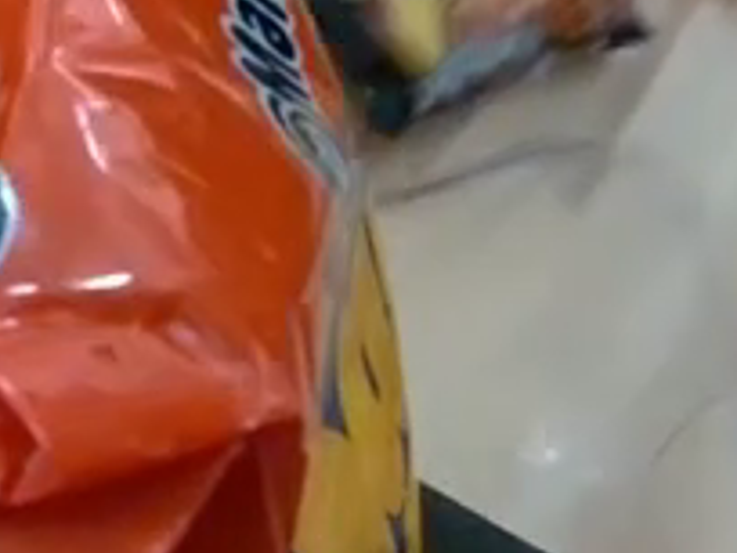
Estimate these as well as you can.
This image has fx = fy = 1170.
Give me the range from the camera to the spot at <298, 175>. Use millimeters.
76
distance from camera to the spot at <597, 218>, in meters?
0.398
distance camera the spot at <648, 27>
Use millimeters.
428
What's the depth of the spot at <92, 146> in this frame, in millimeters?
65
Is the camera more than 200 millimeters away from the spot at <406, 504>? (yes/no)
No
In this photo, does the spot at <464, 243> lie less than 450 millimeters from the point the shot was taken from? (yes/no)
Yes
